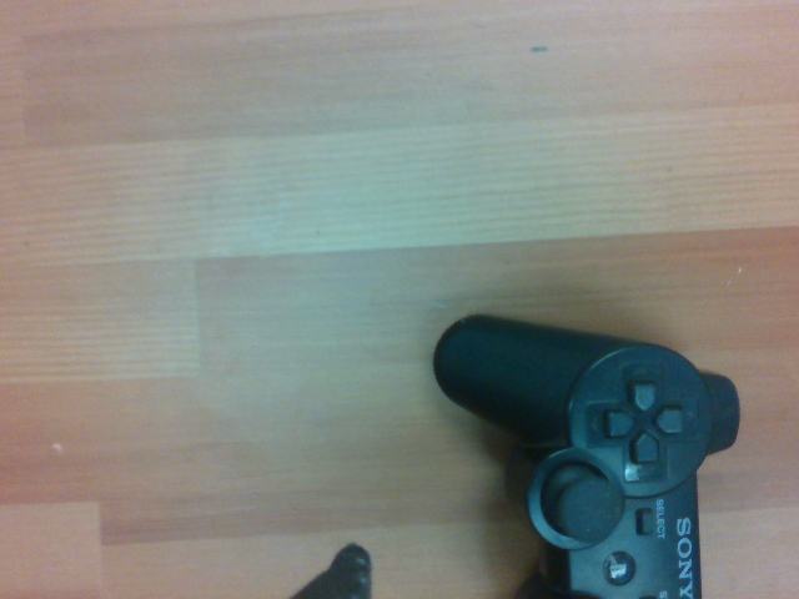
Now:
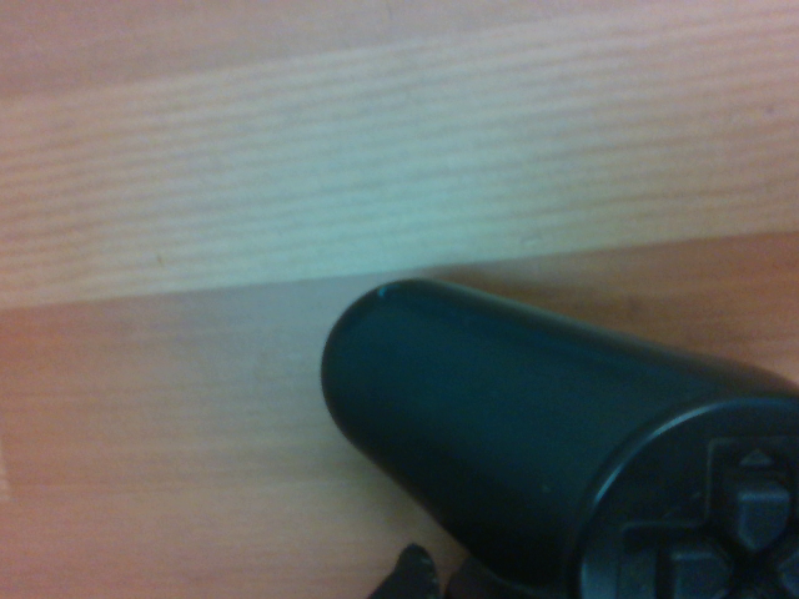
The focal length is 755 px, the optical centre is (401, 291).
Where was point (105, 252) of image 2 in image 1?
[287, 228]
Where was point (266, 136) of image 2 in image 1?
[391, 166]
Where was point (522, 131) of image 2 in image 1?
[537, 172]
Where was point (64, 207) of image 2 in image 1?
[264, 200]
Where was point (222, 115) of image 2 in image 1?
[366, 152]
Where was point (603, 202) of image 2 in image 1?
[579, 214]
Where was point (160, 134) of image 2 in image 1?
[328, 160]
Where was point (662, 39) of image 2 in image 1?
[613, 129]
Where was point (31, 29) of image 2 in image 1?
[255, 94]
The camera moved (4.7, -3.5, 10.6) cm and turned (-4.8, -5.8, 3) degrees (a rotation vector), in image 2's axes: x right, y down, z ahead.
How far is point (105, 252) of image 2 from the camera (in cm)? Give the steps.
Same point in image 1: (287, 228)
Lens distortion: small
With the camera's turn undone = (287, 228) rotated by (4.8, 5.8, -3) degrees = (359, 169)
Parallax in x = 359 - 105 = 254 px
Pixels from centre = 359 - 401 = -42 px
Depth = (focal length * move right - pixels from centre * move ahead) / parallax = (755 * 4.7 - (-42) * 10.6) / 254 = (3548.5 - (-445.2)) / 254 = 3993.7 / 254 = 15.7 cm
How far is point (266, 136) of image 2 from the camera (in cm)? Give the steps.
Same point in image 1: (391, 166)
Lens distortion: small
With the camera's turn undone = (391, 166) rotated by (4.8, 5.8, -3) degrees = (460, 98)
Parallax in x = 460 - 266 = 194 px
Pixels from centre = 460 - 401 = 59 px
Depth = (focal length * move right - pixels from centre * move ahead) / parallax = (755 * 4.7 - 59 * 10.6) / 194 = (3548.5 - 625.4) / 194 = 2923.1 / 194 = 15.1 cm
